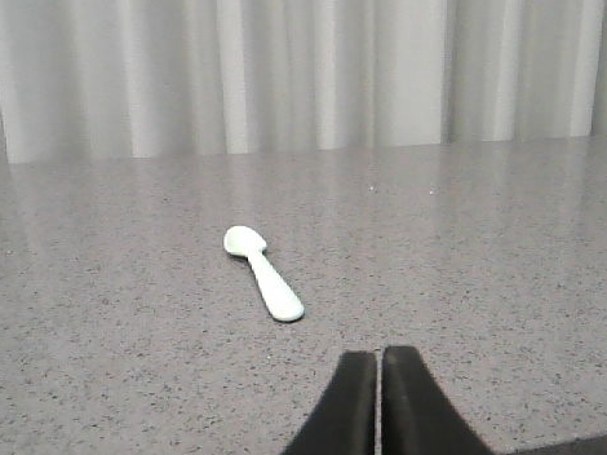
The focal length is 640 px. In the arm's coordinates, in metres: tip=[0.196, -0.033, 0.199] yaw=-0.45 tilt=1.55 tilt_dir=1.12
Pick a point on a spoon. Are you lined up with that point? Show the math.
Spoon: at (243, 243)
Spot straight below the gripper: below the image
Gap right in the image ≈ -0.094 m
Gap up in the image ≈ 0.364 m
Image right, in the arm's axes = (cos(yaw), sin(yaw)) = (cos(-0.45), sin(-0.45)) = (0.900, -0.435)
Image up, in the arm's axes = (-sin(yaw), cos(yaw)) = (0.435, 0.900)
Move = gap right * image right + gap up * image up = -0.094 * (0.900, -0.435) + 0.364 * (0.435, 0.900) = (0.074, 0.368) m
Target = tip + move = (0.196, -0.033) + (0.074, 0.368) = (0.270, 0.335) m
Distance to move = sqrt(0.074^2 + 0.368^2) = 0.375 m
Lined up (within 0.02 m)? 0.375 >= 0.02, so no
